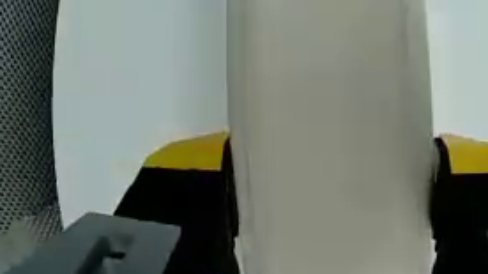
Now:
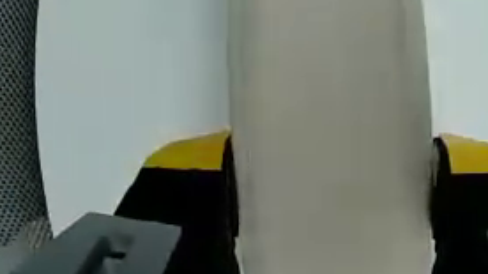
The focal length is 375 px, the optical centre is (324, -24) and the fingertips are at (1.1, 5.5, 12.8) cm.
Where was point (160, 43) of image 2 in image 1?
[173, 49]
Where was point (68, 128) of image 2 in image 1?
[81, 125]
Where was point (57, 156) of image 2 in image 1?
[71, 149]
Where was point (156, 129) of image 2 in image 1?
[159, 129]
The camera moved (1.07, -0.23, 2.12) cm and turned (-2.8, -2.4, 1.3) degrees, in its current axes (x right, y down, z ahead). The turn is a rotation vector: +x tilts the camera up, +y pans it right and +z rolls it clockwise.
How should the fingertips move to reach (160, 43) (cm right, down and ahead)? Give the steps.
In image 1: (173, 49)
Lens distortion: too large to triangulate
Depth by eye ~ 15.7 cm
Right of the camera ~ -7.5 cm
Down from the camera ~ 3.0 cm
From the fingertips = (right, down, depth) - fingertips = (-7.5, 3.0, 15.7) - (1.1, 5.5, 12.8) = (-8.6, -2.5, 2.9) cm
Between the fingers? no
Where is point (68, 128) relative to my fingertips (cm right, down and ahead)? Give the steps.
In image 1: (81, 125)
Lens distortion: too large to triangulate
Depth by eye ~ 14.8 cm
Right of the camera ~ -13.2 cm
Down from the camera ~ 7.8 cm
From the fingertips = (right, down, depth) - fingertips = (-13.2, 7.8, 14.8) - (1.1, 5.5, 12.8) = (-14.3, 2.3, 2.0) cm
Between the fingers? no
